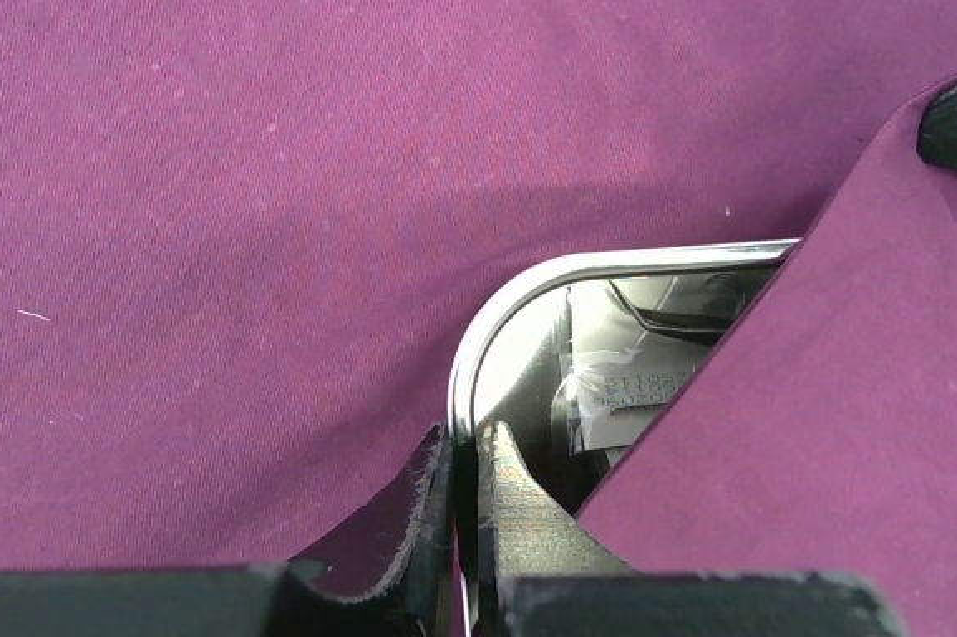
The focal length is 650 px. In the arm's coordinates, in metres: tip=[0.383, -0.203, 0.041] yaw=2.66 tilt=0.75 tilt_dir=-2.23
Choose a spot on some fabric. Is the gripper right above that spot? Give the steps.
Fabric: pixel (269, 148)
Going straight down, the gripper lands at: (462, 404)
Offset right in the picture ≈ -0.048 m
Offset up in the picture ≈ 0.065 m
Picture right, in the arm's axes = (cos(yaw), sin(yaw)) = (cos(2.66), sin(2.66)) = (-0.886, 0.463)
Picture up, in the arm's axes = (-sin(yaw), cos(yaw)) = (-0.463, -0.886)
Move = offset right · picture right + offset up · picture up = -0.048 · (-0.886, 0.463) + 0.065 · (-0.463, -0.886) = (0.012, -0.080) m
New position = tip + move = (0.383, -0.203) + (0.012, -0.080) = (0.395, -0.283) m
Distance to move = √(0.012² + (-0.080)²) = 0.081 m
Lined up (within 0.02 m)? 0.081 ≥ 0.02, so no
